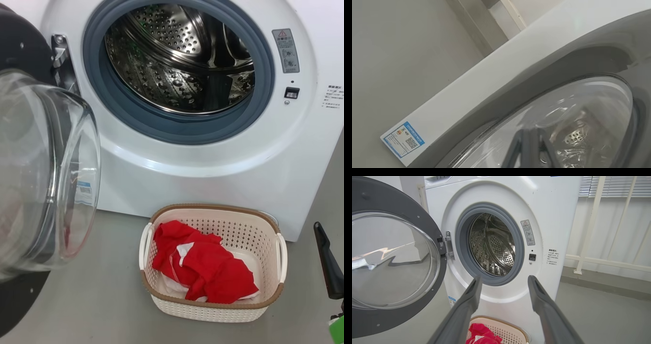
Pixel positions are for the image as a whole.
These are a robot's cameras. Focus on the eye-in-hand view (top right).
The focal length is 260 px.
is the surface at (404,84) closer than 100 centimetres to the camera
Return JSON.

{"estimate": true}

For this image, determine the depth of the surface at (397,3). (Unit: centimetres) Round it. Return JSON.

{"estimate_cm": 91}

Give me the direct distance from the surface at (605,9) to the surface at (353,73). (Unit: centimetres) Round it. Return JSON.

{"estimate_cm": 61}

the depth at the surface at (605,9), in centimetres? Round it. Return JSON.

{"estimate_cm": 36}

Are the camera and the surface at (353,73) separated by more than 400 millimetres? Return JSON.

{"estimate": true}

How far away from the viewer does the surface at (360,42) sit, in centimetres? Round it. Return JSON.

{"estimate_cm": 74}

